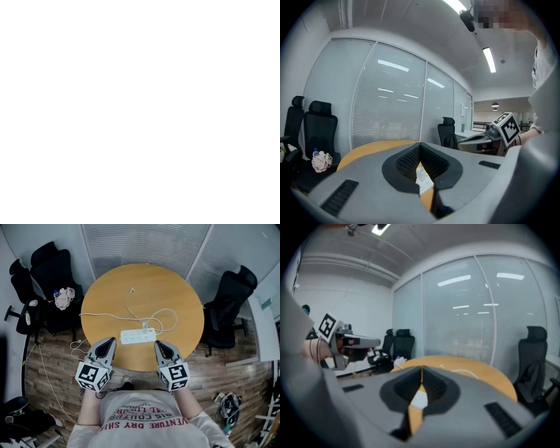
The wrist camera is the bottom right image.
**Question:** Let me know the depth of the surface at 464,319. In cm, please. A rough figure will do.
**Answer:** Approximately 77 cm

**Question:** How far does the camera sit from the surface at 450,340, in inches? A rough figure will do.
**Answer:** Approximately 36 in

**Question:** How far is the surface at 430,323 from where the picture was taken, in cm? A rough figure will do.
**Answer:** Approximately 109 cm

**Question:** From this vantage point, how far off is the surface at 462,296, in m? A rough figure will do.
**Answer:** Approximately 0.76 m

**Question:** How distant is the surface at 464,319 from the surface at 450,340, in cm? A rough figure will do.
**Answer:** Approximately 35 cm

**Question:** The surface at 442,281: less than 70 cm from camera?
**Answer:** No

